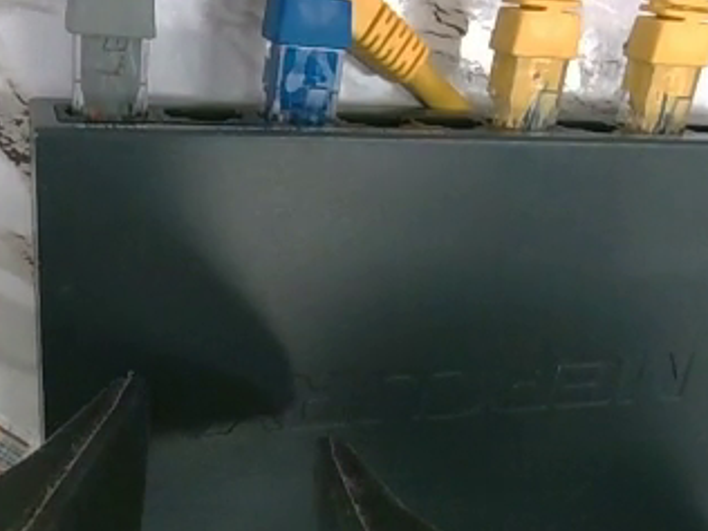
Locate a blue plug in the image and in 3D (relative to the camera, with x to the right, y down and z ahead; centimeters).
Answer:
(312, 43), at (-0.7, -3.6, 14.6)

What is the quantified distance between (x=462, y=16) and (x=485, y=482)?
0.308 feet

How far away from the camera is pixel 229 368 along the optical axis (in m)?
0.153

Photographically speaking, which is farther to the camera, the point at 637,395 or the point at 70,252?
the point at 637,395

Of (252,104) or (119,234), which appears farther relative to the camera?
(252,104)

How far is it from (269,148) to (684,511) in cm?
13.7

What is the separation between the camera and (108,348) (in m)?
0.143

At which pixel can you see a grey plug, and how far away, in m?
(113, 57), 0.136 m

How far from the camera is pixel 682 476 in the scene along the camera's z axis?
20.5 cm

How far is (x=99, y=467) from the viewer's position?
0.106 metres

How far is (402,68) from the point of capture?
166 mm

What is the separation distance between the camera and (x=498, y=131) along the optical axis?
0.540 feet

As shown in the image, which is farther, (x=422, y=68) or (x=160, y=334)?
(x=422, y=68)

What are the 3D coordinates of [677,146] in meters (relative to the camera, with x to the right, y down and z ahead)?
(0.059, -0.021, 0.171)

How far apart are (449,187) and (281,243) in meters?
0.031

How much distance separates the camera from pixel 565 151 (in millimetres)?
163

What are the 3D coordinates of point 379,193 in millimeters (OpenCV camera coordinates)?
(4, -12, 152)

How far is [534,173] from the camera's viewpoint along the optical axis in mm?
162

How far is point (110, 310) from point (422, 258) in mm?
56
